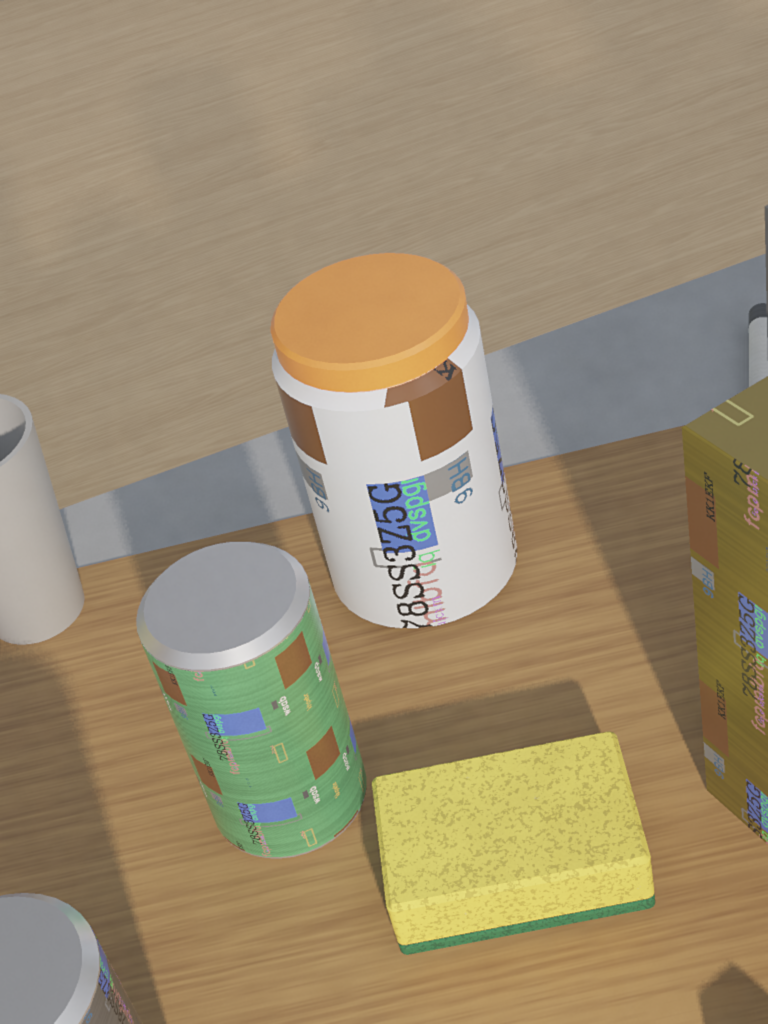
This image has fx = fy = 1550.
(1) Which one's further back, the can located at (255, 697) or point (657, 326)? Tell me briefly.
Solution: Point (657, 326), I'd say.
(2) Which one's further back, point (268, 665) or point (70, 1004)? Tell me briefly.
Solution: Point (268, 665), I'd say.
(3) Which one's further back, point (357, 702) or the sponge located at (511, 843)? Tell me briefly.
Solution: Point (357, 702), I'd say.
(4) What depth would a depth sensor at the camera report for the jar located at (396, 437), in mm? Tell me briefly.
Solution: 631 millimeters from the camera.
(5) what depth is point (441, 822) at
Use mm. Tell me briefly.
Solution: Roughly 590 millimeters from the viewpoint.
(6) i need the depth for point (298, 725)
Use mm. Tell me briefly.
Solution: 582 millimeters from the camera.
